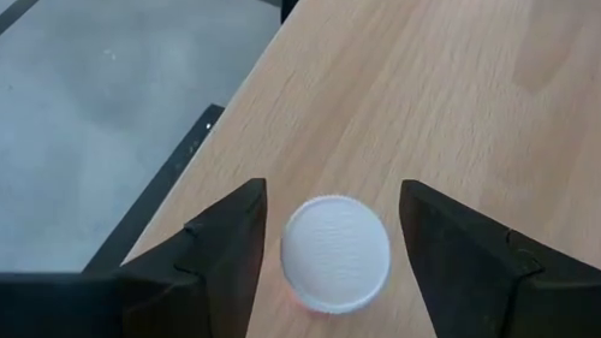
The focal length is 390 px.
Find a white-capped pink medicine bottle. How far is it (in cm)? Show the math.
Pixel: (334, 254)
Edges: (335, 195), (335, 314)
Apparent size = 314 - 195 = 119 px
Real size: about 2.6 cm
Distance = focal length * real size / apparent size = 390 * 2.6 / 119 = 8.5 cm
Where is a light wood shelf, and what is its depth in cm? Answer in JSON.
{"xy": [495, 92], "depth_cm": 18.2}
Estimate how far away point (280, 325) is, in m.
0.135
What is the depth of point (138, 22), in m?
1.427
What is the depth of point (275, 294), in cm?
13.9
